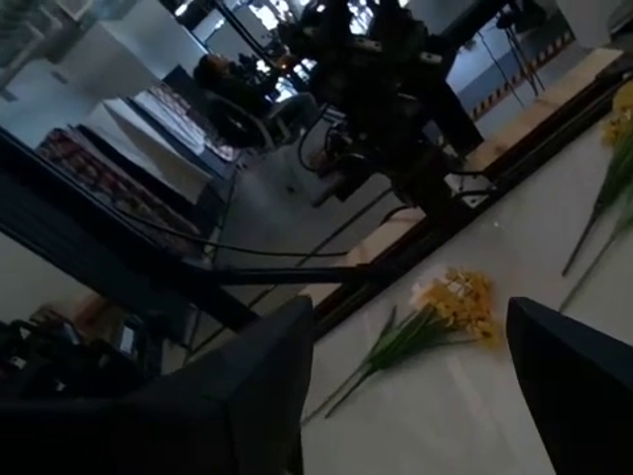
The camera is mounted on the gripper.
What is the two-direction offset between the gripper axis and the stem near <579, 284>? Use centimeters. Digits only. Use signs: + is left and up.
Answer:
-22.1, -16.3
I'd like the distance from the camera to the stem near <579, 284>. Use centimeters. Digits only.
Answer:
48.3
